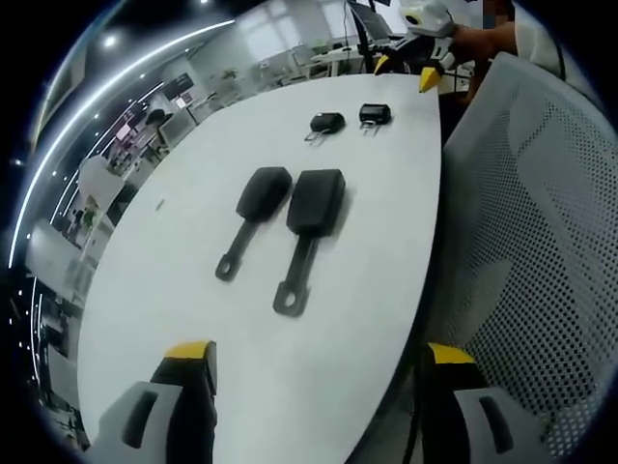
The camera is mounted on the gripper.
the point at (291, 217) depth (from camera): 0.209 meters
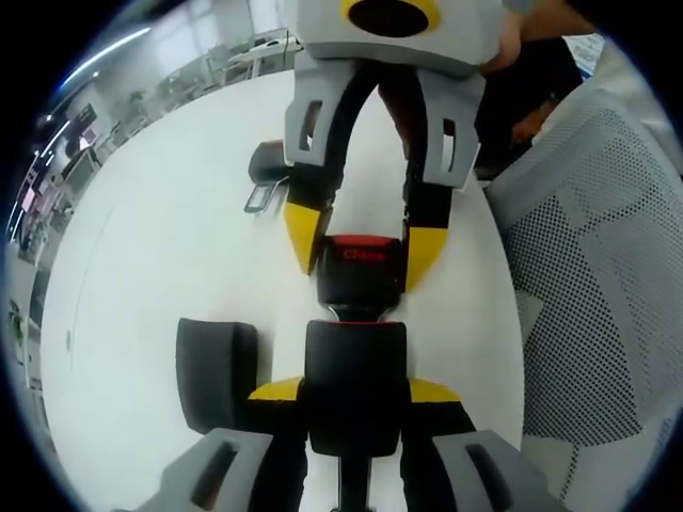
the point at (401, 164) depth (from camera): 0.197 meters
